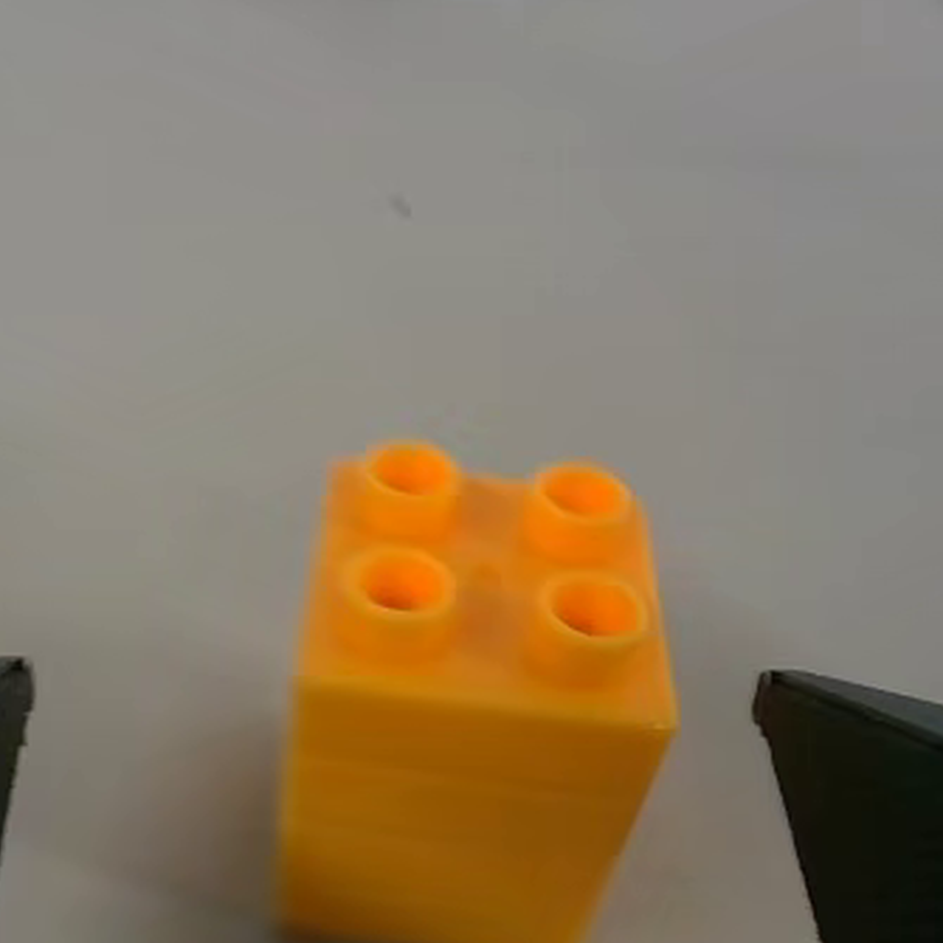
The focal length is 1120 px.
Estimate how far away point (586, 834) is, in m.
0.109
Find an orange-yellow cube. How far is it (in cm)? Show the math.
Position in the image: (477, 699)
Edges: (293, 679), (675, 730)
Apparent size = sqrt((675 - 293)**2 + (730 - 679)**2) = 385 px
Actual size ~ 3.5 cm
Distance from the camera = focal length * actual size / apparent size = 1120 * 3.5 / 385 = 10.2 cm
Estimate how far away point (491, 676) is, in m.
0.102
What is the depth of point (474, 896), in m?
0.116
